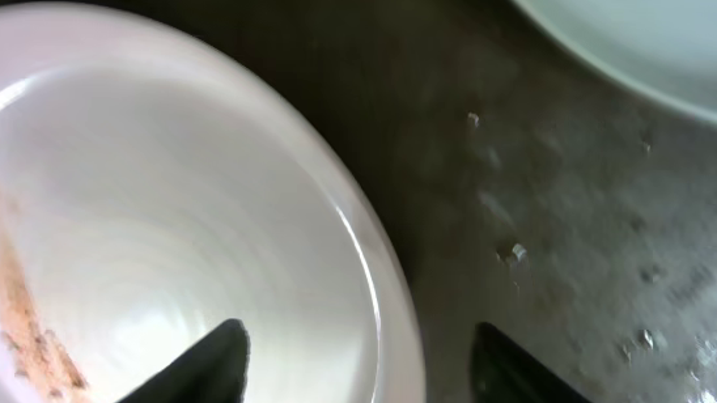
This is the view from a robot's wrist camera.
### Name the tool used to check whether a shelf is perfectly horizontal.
A spirit level

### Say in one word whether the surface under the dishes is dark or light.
Dark

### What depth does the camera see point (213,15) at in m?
0.117 meters.

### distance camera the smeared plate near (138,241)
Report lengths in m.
0.134 meters.

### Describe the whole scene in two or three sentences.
A shiny white plate with a reddish-brown smear fills the left side of the view, and part of another pale, round-edged item shows at the top right. They rest on a dark surface dotted with shiny droplets or specks. Two blurry black gripper tips show at the bottom edge.

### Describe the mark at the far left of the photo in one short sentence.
It is an uneven orange-brown streak with darker spots.

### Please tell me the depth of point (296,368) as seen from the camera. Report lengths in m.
0.135 meters.

